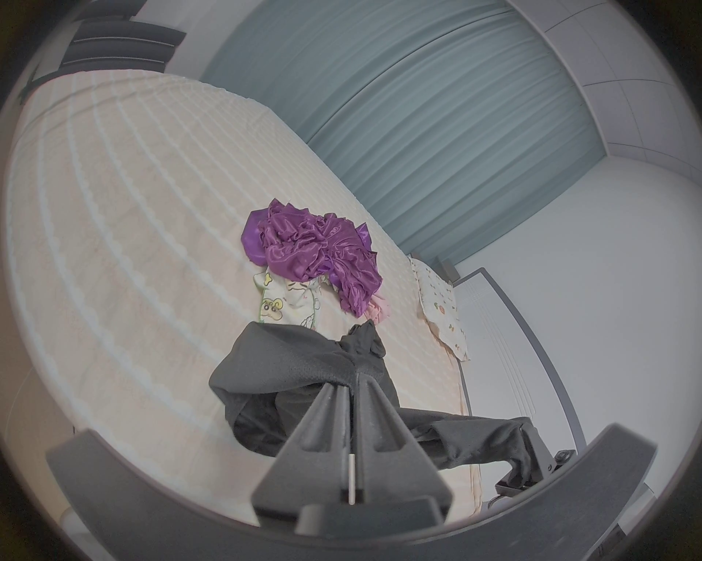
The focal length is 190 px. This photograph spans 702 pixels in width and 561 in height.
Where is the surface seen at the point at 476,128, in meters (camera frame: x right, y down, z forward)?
(0.989, -1.186, 1.058)

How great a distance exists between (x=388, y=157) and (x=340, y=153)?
15.31 inches

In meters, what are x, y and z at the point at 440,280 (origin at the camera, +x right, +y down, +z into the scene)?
(0.670, 0.002, 1.319)

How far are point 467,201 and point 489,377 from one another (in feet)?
4.435

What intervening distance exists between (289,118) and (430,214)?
4.860ft

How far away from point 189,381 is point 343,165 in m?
1.666

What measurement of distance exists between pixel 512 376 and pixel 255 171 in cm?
130.7

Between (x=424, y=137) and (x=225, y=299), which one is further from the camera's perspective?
(x=424, y=137)

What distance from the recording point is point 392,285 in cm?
80.0

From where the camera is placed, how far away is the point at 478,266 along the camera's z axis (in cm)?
142.2

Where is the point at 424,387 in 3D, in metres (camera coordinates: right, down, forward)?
(0.240, 0.346, 0.538)

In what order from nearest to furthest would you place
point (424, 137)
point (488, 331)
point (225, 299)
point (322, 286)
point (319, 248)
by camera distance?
point (225, 299)
point (319, 248)
point (322, 286)
point (488, 331)
point (424, 137)

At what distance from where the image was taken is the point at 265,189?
46.6 centimetres

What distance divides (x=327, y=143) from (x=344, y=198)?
0.772 metres

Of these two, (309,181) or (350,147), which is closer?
(309,181)

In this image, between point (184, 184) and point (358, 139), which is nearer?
point (184, 184)

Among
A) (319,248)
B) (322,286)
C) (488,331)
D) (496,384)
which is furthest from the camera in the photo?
(488,331)

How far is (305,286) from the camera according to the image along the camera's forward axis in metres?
0.304

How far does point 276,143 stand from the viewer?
27.85 inches

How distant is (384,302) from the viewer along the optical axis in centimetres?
51.6

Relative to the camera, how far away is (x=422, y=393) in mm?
512

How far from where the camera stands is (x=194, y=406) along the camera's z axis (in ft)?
0.479

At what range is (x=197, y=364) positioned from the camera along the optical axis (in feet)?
0.573
